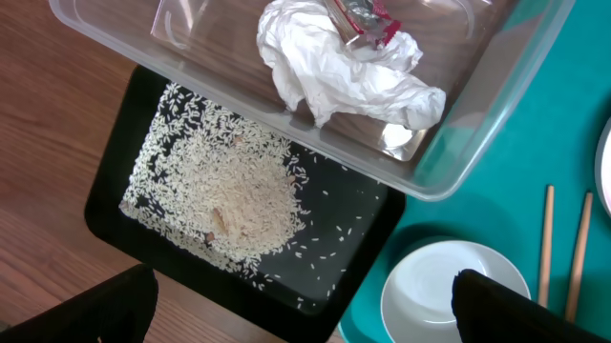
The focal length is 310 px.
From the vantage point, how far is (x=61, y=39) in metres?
0.327

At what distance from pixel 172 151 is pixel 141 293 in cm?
26.3

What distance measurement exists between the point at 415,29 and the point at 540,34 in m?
0.115

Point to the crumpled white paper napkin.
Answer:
(333, 70)

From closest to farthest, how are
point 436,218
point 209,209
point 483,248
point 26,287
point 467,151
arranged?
point 467,151 → point 483,248 → point 436,218 → point 209,209 → point 26,287

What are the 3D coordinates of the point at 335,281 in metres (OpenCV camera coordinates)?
(0.029, 0.114, 0.324)

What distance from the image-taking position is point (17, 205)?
36.5 cm

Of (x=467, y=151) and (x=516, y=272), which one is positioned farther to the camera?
(x=516, y=272)

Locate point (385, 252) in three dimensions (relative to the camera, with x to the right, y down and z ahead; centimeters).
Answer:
(7.8, 8.0, 31.2)

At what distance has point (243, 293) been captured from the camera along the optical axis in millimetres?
330

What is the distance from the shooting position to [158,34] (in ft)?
1.007

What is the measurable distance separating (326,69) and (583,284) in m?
0.310

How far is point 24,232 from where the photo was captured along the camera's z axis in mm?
370

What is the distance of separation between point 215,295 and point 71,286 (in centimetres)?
20.2

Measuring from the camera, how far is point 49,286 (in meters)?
0.377

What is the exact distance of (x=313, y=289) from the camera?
1.079ft

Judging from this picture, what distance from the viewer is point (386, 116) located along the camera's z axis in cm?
25.4

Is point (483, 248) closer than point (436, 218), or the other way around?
point (483, 248)
